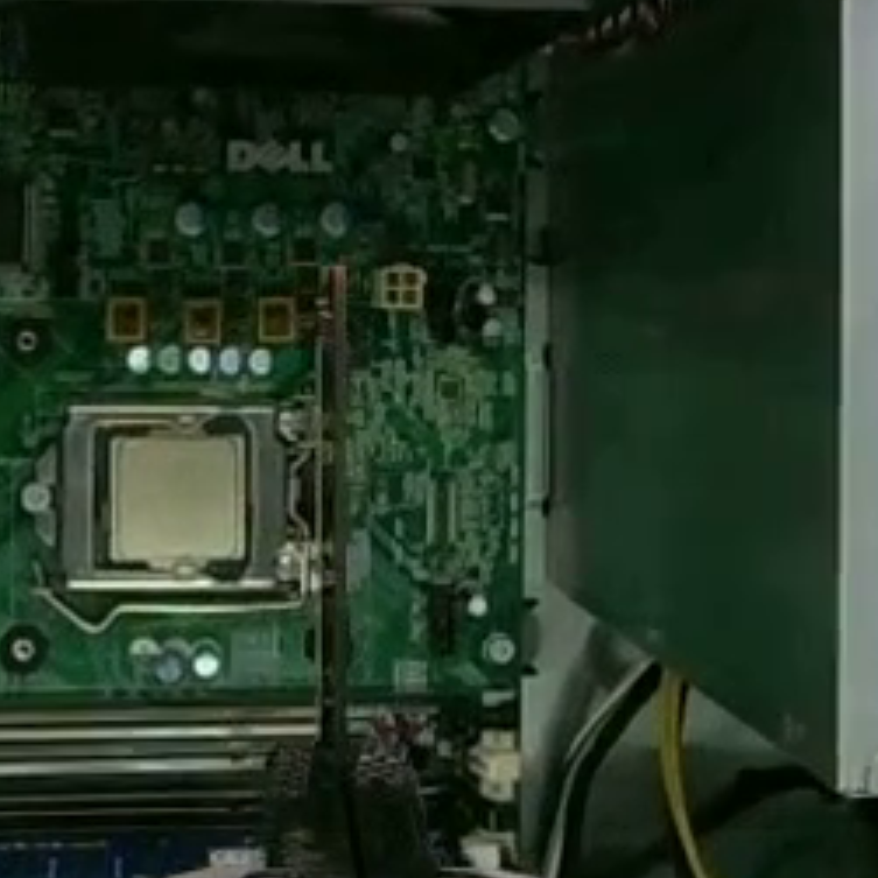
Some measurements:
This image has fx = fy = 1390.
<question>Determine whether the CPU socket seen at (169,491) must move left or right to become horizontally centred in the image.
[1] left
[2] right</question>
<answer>2</answer>
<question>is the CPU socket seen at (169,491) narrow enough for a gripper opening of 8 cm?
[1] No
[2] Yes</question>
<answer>2</answer>
